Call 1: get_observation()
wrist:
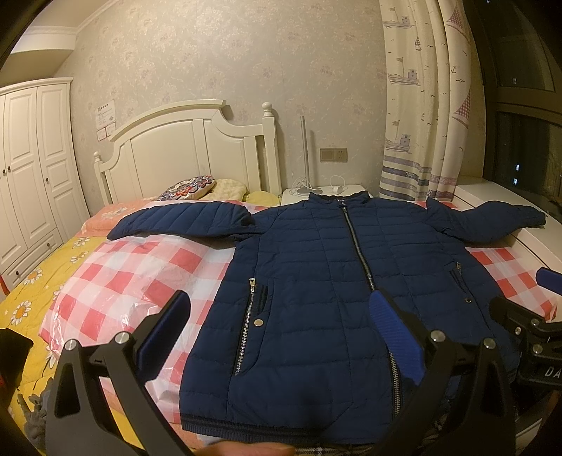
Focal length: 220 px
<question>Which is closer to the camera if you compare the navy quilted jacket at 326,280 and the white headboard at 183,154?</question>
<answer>The navy quilted jacket.</answer>
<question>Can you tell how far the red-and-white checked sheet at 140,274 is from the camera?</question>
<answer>About 14.1 inches.</answer>
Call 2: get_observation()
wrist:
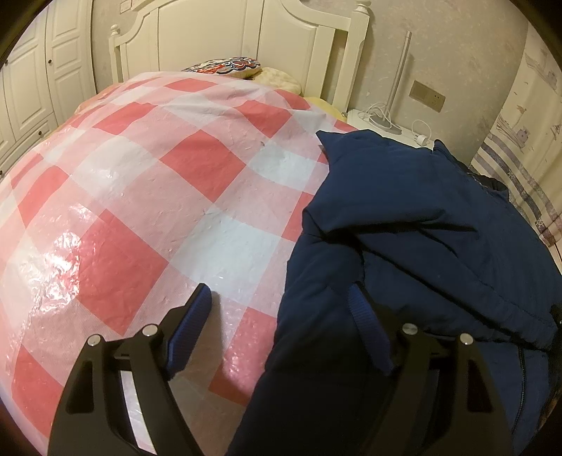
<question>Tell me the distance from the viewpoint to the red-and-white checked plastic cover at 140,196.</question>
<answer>About 4.8 inches.</answer>
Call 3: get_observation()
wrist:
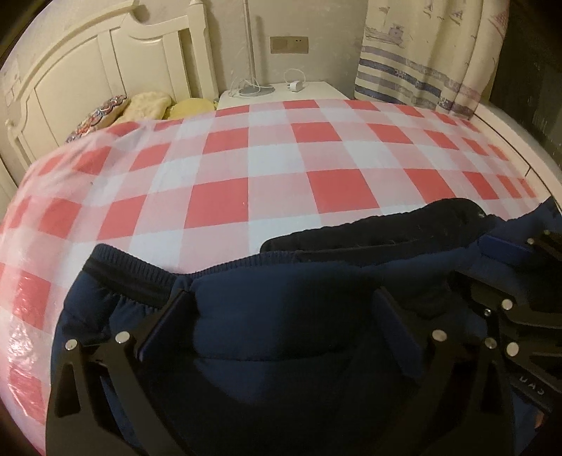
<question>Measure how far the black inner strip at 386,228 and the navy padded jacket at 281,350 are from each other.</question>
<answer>About 4.3 inches.</answer>
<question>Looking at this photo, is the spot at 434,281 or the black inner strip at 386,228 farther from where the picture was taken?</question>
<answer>The black inner strip at 386,228.</answer>
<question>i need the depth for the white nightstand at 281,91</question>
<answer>About 29.9 inches.</answer>
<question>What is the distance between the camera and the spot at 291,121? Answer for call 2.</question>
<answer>About 9.6 inches.</answer>
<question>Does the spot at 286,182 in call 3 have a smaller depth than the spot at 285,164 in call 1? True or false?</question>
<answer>True.</answer>
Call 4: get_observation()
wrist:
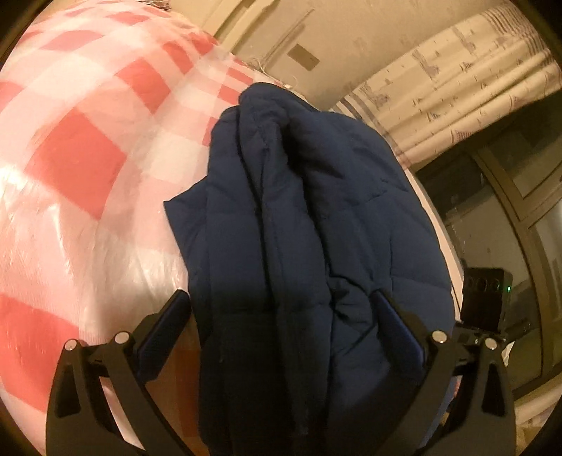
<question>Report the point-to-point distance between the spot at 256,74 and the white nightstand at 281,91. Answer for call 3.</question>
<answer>About 7.8 inches.</answer>
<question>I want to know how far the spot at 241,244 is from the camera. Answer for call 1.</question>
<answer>About 18.4 inches.</answer>
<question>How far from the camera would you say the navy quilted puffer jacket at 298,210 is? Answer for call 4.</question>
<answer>About 4.8 inches.</answer>
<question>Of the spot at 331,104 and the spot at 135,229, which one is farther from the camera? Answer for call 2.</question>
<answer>The spot at 331,104.</answer>
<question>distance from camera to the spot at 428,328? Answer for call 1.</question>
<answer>About 8.7 inches.</answer>
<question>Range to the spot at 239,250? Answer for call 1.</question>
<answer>About 17.7 inches.</answer>
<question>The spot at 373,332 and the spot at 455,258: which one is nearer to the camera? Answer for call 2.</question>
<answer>The spot at 373,332.</answer>
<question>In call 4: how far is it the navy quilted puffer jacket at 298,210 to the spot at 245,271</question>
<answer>About 1.8 inches.</answer>
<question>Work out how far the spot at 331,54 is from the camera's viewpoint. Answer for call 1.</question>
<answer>About 37.9 inches.</answer>
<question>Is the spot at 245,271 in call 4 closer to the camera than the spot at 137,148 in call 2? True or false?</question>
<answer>True.</answer>
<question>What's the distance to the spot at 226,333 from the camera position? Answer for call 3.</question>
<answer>About 3.5 inches.</answer>
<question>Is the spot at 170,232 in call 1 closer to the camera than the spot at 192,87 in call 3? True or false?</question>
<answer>True.</answer>
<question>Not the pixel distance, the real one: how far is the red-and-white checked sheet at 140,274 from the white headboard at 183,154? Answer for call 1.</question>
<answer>About 45.6 inches.</answer>
